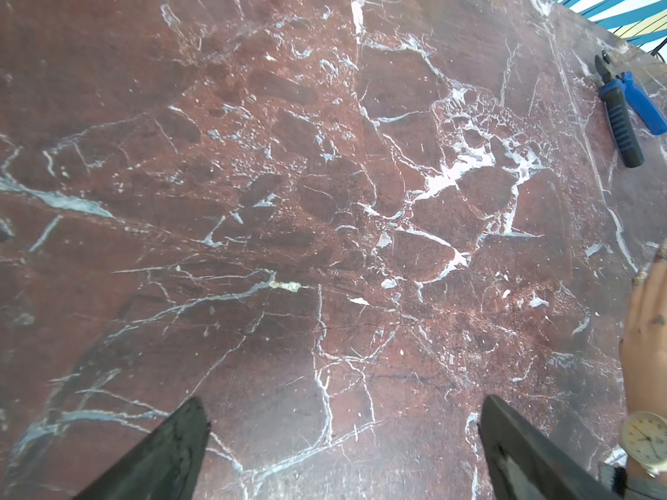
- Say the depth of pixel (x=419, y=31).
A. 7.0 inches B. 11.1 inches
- B.
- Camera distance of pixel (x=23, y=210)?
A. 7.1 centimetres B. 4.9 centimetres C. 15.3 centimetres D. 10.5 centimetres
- C.
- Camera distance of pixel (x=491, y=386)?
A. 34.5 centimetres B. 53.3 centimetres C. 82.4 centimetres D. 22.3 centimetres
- D.
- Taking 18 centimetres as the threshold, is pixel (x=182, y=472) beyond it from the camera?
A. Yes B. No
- B.
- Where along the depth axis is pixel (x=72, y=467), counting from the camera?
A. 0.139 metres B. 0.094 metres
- A.
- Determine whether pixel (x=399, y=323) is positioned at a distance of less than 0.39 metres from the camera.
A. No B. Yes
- B.
